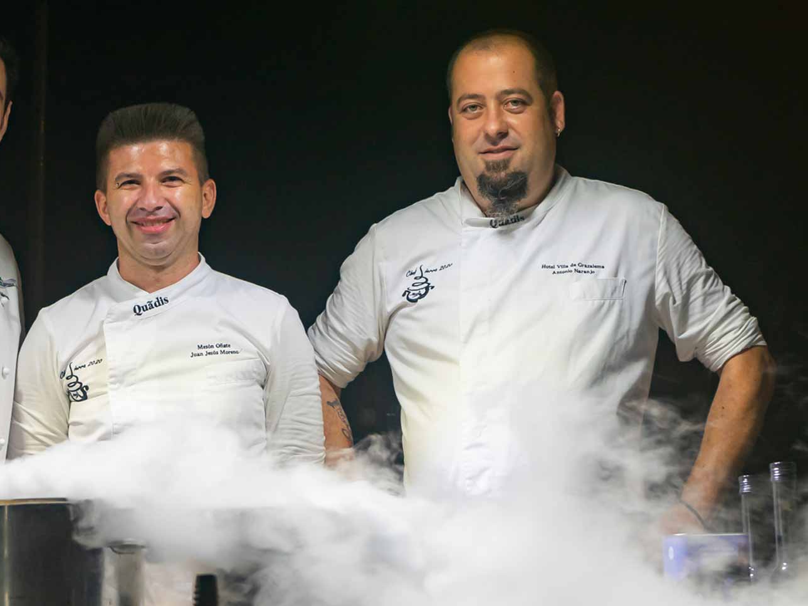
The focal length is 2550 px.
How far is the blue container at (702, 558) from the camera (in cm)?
310.5
